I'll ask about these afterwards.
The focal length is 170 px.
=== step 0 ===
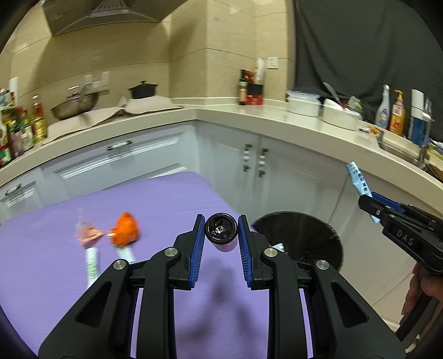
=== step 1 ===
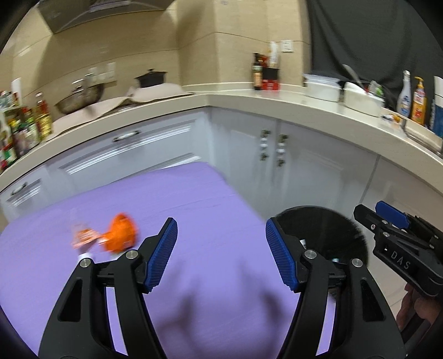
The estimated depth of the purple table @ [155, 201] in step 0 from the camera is 13 inches.
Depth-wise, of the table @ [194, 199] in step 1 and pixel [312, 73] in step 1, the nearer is the table @ [194, 199] in step 1.
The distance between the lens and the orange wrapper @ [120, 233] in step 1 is 7 inches.
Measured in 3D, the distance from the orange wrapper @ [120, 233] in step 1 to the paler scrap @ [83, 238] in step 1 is 3 inches.
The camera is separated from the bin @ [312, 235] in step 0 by 18 inches.
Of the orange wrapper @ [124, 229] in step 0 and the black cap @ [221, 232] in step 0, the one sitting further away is the orange wrapper.
